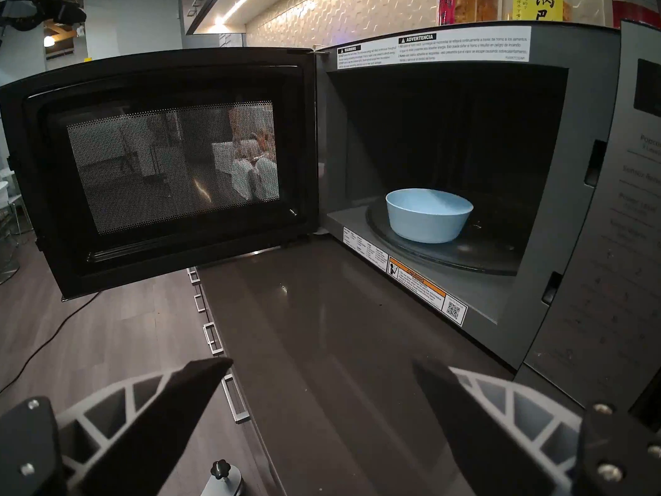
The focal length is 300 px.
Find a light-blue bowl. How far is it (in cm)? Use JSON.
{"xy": [426, 216], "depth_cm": 37.2}
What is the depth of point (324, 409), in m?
0.264
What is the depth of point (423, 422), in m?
0.248
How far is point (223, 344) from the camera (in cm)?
33.6
